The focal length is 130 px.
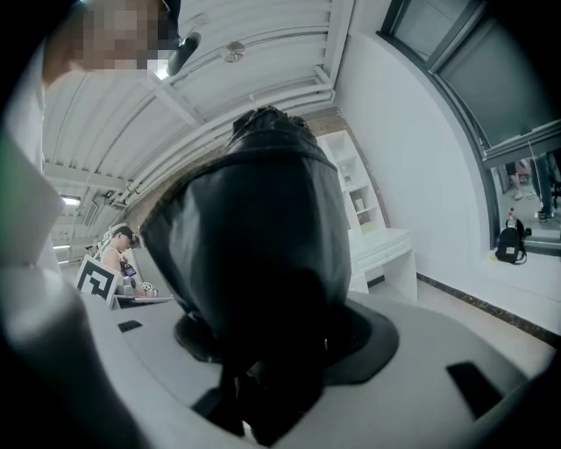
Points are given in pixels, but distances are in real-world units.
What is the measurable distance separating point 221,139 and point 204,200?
2.069 m

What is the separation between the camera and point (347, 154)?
131.5 cm

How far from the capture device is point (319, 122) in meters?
1.518

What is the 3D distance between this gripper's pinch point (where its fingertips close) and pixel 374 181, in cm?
171.0

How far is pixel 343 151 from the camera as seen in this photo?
1357 mm

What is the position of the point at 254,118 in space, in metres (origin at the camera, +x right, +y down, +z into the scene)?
(-0.019, -0.067, 0.069)

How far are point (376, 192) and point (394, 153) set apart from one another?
18.54 inches

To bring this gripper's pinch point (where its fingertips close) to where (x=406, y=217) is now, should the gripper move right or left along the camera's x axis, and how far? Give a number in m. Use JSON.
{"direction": "right", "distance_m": 1.222}

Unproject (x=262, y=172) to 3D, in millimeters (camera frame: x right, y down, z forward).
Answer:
(-10, -24, 55)

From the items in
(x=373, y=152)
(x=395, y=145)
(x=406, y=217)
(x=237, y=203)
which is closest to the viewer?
(x=237, y=203)

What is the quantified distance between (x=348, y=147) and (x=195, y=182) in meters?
1.677

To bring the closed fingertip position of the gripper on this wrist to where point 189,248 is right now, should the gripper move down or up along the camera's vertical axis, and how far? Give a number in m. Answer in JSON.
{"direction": "up", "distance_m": 0.043}

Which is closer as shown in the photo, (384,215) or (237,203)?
(237,203)

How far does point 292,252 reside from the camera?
0.057m

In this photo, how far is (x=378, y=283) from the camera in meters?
1.461

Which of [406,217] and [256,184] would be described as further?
[406,217]

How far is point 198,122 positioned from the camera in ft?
4.168

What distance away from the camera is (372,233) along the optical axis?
1.192m

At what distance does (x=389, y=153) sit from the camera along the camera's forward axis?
39.60 inches

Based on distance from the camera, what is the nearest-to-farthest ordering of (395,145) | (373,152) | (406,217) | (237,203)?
(237,203) → (395,145) → (406,217) → (373,152)

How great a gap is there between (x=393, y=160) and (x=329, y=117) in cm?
109.7

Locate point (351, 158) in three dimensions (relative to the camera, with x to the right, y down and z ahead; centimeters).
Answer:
(71.6, -72.4, 123.8)

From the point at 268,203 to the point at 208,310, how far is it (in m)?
0.059

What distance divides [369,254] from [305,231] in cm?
105.8

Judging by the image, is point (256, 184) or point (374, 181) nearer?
point (256, 184)

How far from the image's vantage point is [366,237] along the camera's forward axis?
116.3 centimetres

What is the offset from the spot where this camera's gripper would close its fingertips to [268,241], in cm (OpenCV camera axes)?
(0.0, -4.7, -5.2)
